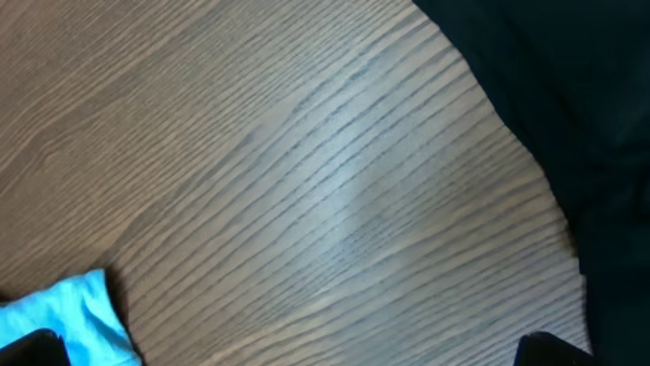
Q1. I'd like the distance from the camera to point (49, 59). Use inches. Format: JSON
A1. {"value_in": 14.1}

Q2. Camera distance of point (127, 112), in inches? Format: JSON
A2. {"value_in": 13.8}

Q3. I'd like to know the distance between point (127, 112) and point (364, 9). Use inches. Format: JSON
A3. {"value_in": 7.4}

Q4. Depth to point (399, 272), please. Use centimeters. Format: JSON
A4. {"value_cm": 32.6}

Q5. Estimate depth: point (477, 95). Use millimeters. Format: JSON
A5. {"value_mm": 309}

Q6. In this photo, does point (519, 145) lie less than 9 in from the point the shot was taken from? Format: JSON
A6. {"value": false}

